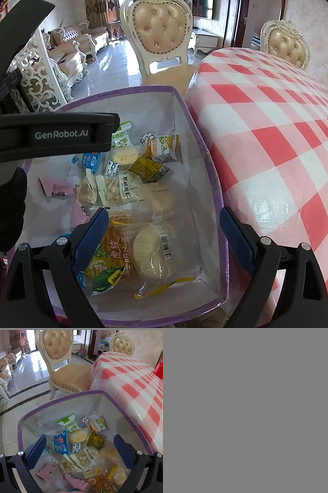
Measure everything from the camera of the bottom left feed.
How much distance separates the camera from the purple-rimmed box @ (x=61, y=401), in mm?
It's roughly 202 millimetres from the lens.
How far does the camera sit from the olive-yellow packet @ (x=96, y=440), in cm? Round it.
Around 22 centimetres.
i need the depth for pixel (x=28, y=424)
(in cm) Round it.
About 18 centimetres from the camera.
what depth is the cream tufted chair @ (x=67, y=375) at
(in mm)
725 millimetres from the camera.
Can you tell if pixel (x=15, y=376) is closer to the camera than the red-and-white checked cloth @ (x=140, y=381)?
No
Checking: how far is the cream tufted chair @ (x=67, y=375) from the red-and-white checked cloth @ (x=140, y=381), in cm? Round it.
Estimated: 63 centimetres.
